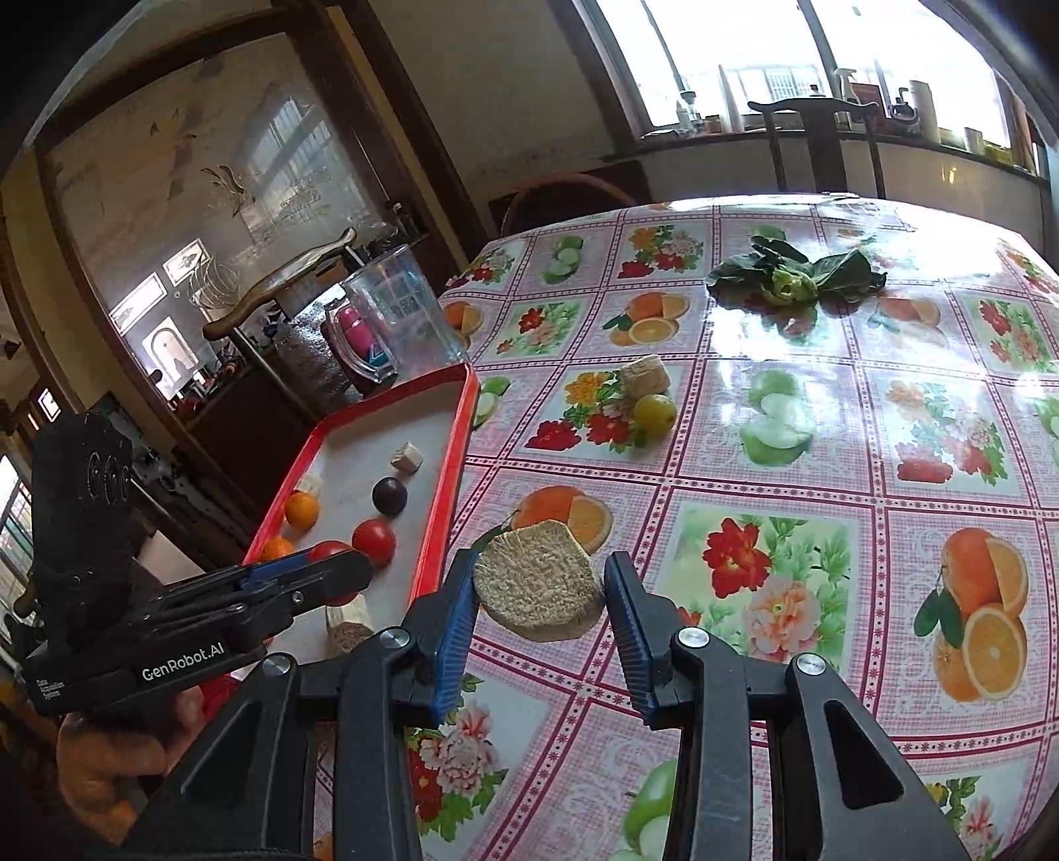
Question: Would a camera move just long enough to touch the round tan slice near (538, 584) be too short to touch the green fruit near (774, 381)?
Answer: Yes

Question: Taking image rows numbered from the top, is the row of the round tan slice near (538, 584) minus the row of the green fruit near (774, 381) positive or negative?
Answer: Positive

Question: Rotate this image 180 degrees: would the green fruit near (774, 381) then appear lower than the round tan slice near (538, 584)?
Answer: Yes

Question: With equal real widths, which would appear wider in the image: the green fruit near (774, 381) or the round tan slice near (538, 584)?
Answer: The round tan slice

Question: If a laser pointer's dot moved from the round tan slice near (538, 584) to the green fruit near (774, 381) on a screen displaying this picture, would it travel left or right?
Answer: Right

